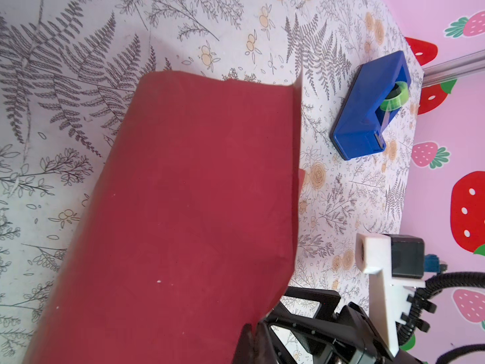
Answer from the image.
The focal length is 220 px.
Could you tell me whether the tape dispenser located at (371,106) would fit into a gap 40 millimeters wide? no
